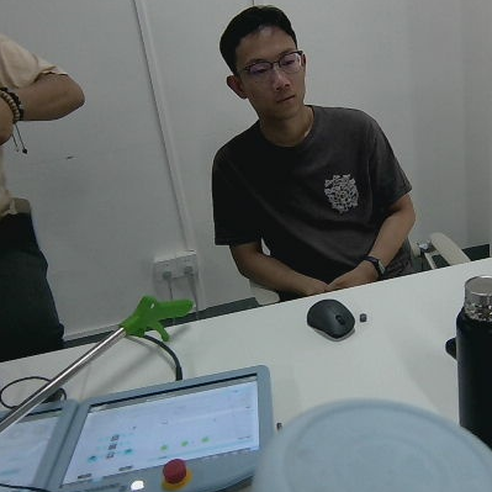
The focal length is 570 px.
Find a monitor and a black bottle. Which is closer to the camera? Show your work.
Monitor: pixel (209, 422), depth ≈ 81.3 cm
Black bottle: pixel (485, 326), depth ≈ 68.0 cm
Comparison: 68.0 < 81.3
Closer to the camera: black bottle
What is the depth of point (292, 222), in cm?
145.3
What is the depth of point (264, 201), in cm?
144.4
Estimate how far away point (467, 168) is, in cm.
253.7
